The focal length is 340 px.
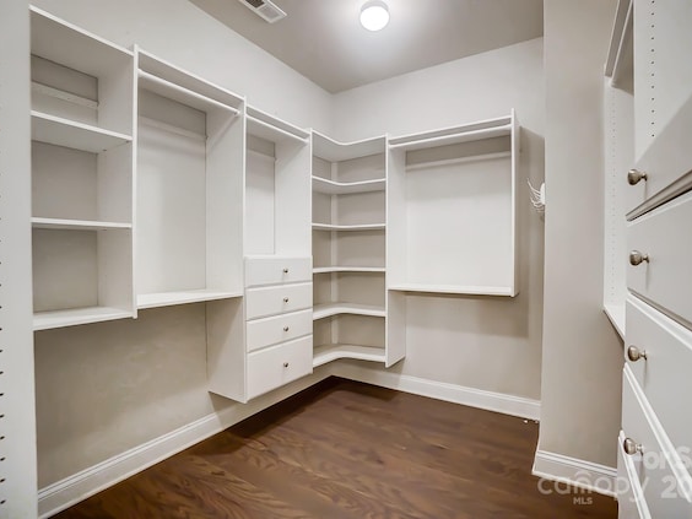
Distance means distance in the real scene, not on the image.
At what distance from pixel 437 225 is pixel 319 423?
71.4 inches

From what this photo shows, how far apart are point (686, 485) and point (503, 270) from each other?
221cm

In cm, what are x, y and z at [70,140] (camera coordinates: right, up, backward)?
(-123, 53, -157)

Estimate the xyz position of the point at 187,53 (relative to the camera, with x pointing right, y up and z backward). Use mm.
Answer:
(-977, 1278, -2136)

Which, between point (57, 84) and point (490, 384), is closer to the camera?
point (57, 84)

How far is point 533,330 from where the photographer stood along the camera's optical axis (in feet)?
7.99

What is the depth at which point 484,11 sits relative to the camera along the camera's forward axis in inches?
84.4

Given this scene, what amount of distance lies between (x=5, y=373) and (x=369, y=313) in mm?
2296

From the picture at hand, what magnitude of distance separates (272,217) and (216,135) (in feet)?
2.49

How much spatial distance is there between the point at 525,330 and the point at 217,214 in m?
2.34

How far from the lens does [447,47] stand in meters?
2.54

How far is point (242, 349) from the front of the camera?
6.87 ft

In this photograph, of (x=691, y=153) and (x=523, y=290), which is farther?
(x=523, y=290)

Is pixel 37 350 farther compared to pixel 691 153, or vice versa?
pixel 37 350

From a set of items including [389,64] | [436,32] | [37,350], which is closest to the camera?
[37,350]

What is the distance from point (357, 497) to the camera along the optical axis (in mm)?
1642

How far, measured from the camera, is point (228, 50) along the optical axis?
2.39 meters

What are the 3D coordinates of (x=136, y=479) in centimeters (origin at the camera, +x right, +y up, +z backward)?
(-110, -116, -183)

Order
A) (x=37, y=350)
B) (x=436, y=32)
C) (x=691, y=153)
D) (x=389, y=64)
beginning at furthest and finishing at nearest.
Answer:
1. (x=389, y=64)
2. (x=436, y=32)
3. (x=37, y=350)
4. (x=691, y=153)

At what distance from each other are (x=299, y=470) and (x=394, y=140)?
2403mm

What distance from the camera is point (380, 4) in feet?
6.82

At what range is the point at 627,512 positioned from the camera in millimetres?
876

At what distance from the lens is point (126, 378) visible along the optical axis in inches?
74.0
